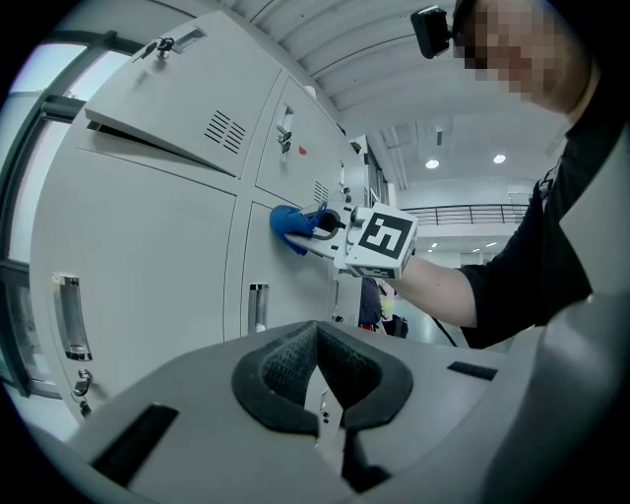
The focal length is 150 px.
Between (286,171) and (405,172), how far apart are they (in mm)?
6008

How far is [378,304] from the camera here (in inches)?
40.90

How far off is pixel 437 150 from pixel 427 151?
339 mm

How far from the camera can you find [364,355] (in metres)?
0.061

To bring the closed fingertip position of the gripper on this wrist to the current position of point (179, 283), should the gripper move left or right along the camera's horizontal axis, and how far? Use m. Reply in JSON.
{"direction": "left", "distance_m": 0.190}

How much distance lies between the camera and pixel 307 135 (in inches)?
14.34

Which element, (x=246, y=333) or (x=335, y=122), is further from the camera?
(x=335, y=122)

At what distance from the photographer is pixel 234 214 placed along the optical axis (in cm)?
22.1

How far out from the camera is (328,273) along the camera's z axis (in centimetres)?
44.8

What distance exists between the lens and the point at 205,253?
18.5cm

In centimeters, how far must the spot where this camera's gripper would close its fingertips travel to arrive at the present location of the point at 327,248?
12.8

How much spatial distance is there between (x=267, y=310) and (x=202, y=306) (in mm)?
122

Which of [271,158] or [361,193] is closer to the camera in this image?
[271,158]

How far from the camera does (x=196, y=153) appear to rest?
6.07 inches

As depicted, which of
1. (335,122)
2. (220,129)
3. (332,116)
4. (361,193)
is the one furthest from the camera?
(332,116)

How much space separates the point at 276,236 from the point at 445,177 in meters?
6.943

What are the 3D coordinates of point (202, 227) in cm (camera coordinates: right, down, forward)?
(-16.2, -3.3, 18.2)

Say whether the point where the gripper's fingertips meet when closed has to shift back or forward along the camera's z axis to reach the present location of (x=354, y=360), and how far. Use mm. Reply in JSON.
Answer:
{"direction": "back", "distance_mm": 44}

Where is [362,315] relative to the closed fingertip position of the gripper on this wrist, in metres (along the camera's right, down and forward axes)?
(0.328, 0.410, 0.879)

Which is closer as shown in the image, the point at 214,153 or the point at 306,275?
the point at 214,153

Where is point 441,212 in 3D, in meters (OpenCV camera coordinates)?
(4.561, -1.412, 4.365)

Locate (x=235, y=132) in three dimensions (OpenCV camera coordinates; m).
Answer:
(-0.141, -0.209, 0.202)

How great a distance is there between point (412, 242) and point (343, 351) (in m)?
0.150

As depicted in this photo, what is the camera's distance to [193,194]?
0.167 metres

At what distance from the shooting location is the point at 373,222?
17.6 centimetres

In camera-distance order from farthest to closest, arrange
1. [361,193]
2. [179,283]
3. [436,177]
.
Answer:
[436,177] > [361,193] > [179,283]

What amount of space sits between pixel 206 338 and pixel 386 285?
1305 millimetres
